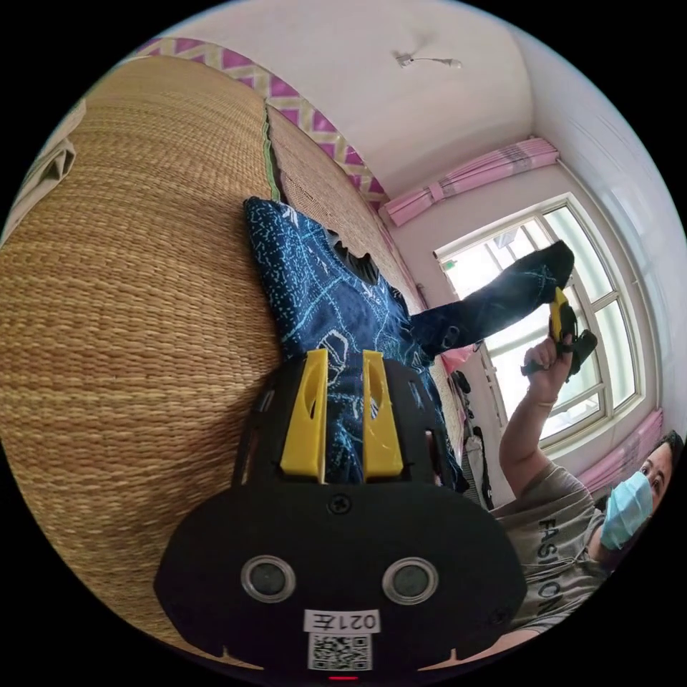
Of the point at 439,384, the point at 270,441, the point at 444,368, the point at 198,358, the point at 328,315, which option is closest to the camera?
the point at 270,441

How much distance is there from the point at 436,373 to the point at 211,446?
836mm

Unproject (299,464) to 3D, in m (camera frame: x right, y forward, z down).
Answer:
(-0.016, 0.063, 0.040)

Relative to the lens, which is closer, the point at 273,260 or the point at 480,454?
the point at 273,260

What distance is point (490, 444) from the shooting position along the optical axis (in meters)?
1.35

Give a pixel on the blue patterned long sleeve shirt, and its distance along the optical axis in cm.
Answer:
(321, 285), 23.7 cm

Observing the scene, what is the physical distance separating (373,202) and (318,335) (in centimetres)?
212.8

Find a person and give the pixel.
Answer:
[558, 544]

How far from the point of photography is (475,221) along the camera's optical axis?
53.45 inches

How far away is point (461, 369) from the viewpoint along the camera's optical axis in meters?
1.46

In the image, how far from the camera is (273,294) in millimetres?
162

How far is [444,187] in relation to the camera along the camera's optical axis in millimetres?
1322

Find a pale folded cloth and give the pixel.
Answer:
[49, 161]

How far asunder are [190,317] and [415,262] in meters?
1.88

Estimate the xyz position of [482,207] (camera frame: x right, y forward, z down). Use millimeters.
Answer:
(1233, 1301, -1268)

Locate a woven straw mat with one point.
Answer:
(143, 285)

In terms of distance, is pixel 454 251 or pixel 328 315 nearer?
pixel 328 315

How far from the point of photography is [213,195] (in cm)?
13.1

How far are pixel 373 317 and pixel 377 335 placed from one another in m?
0.04

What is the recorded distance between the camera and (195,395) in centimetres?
8.8

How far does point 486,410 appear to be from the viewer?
1379 mm
